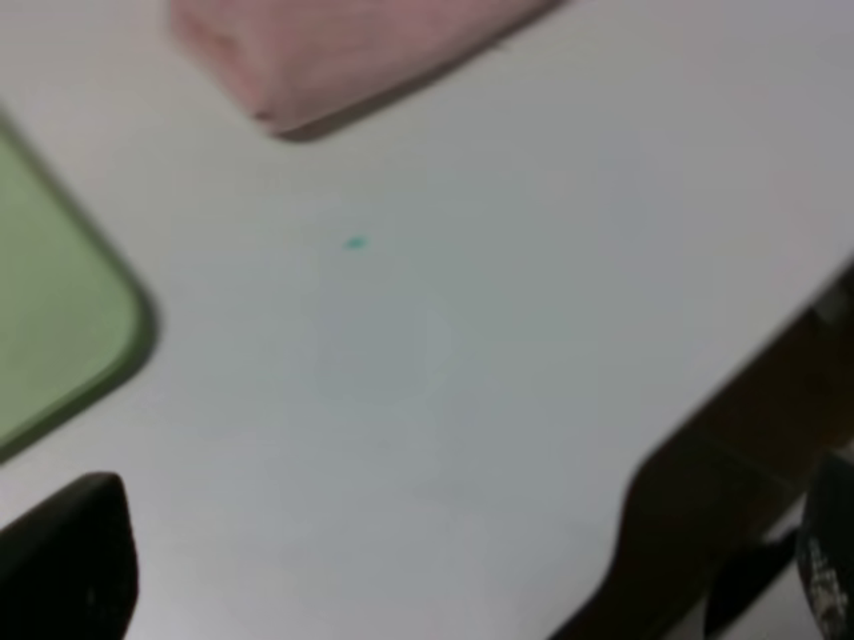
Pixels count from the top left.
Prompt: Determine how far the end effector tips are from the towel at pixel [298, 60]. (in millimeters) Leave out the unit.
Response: 301

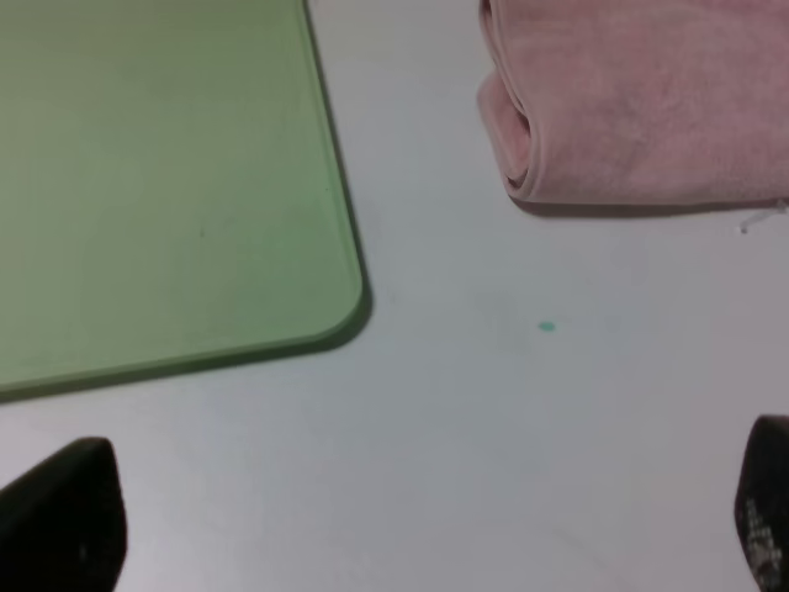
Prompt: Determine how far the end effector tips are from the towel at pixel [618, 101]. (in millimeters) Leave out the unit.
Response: 323

